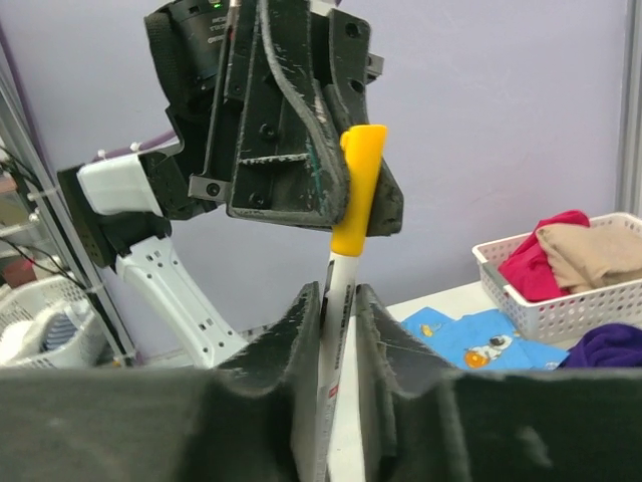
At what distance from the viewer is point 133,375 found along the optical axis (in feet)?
0.12

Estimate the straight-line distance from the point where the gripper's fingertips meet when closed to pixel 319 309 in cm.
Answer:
2.6

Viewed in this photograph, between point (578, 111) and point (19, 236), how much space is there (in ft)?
3.21

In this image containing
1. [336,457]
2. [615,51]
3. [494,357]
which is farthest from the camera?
[615,51]

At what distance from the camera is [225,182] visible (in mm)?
199

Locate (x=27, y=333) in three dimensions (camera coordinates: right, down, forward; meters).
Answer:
(-0.542, 0.172, 0.824)

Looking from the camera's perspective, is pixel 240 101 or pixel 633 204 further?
pixel 633 204

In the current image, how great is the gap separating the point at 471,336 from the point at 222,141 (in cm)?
56.5

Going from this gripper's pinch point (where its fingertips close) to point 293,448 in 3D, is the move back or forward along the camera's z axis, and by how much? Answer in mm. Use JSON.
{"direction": "back", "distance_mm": 83}

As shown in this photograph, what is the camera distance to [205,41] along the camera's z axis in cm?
25.6

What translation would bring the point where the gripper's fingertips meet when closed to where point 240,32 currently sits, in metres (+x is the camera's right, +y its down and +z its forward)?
(-0.042, -0.109, 0.043)

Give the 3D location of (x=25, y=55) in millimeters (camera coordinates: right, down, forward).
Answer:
(-422, -265, 639)

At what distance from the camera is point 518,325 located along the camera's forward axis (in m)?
0.65

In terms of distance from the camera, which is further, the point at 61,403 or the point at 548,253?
the point at 548,253

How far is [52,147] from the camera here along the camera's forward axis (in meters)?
0.69

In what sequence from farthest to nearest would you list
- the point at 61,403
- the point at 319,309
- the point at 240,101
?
the point at 240,101, the point at 319,309, the point at 61,403

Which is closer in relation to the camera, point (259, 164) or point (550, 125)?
point (259, 164)

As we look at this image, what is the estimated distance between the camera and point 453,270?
0.87m

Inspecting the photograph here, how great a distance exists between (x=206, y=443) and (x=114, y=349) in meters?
0.86

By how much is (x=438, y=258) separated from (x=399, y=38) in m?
0.41

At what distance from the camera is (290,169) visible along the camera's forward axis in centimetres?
17.7

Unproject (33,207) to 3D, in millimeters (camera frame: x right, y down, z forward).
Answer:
(-456, -53, 709)

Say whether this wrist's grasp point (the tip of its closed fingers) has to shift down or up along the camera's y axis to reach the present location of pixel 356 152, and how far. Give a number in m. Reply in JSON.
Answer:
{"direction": "up", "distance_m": 0.045}

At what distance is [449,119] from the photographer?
0.75 m

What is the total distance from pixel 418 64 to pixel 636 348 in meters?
0.54

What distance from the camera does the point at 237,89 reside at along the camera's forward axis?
0.634 feet

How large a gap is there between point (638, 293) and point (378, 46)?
54.0cm
